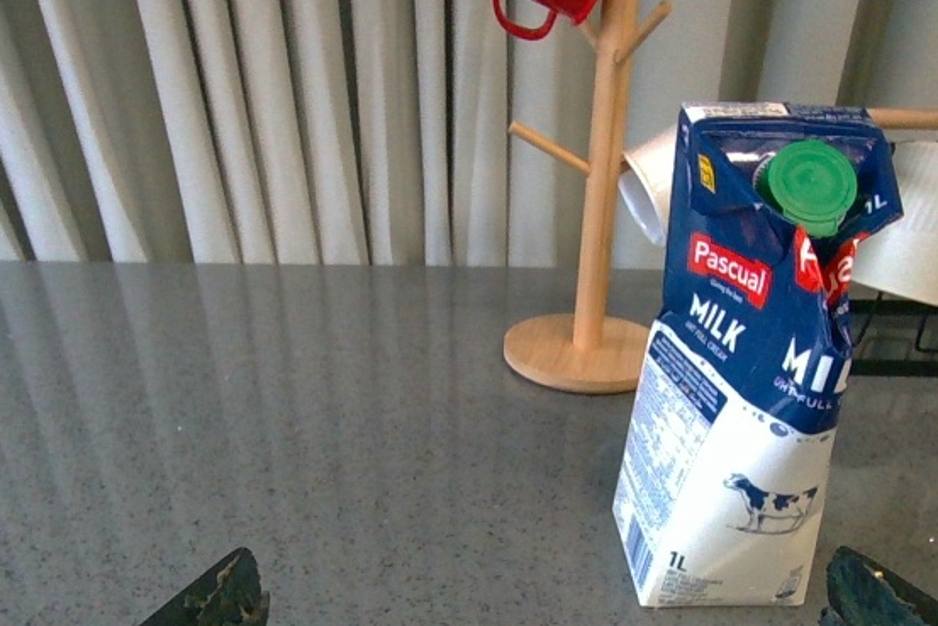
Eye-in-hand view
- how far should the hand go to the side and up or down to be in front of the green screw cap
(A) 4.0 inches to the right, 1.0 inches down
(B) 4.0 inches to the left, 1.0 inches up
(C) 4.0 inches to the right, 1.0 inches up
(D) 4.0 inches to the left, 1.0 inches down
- C
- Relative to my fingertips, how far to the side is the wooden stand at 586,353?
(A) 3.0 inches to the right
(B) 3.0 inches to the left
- A
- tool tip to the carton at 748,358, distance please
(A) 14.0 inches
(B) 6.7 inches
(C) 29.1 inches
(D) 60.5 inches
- B
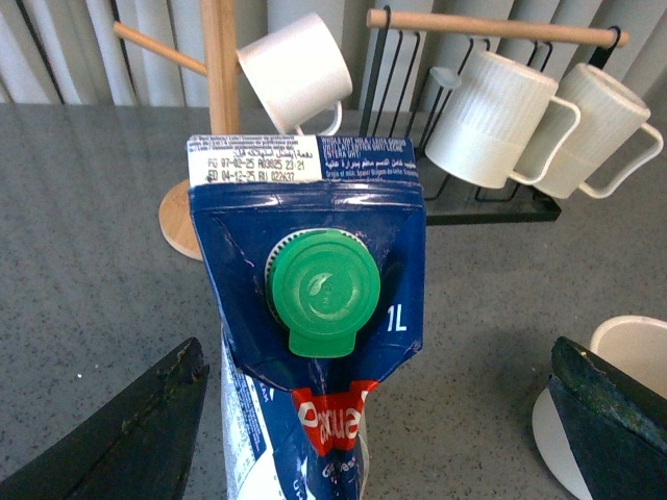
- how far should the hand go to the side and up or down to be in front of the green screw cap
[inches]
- 0.5 inches to the left, 0.4 inches up.
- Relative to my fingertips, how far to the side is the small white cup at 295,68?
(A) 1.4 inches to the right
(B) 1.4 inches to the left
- B
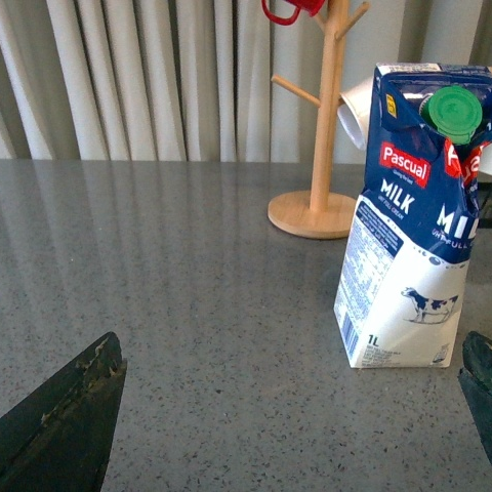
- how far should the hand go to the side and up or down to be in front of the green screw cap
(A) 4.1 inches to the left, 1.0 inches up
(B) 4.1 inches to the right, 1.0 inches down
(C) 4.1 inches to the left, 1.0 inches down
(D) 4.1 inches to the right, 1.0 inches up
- D
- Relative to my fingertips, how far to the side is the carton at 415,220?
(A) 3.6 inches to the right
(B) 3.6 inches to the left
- A
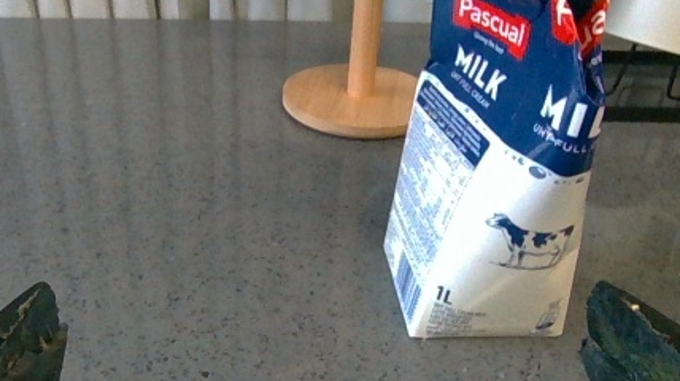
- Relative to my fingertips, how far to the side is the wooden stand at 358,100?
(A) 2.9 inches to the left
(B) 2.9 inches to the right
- B
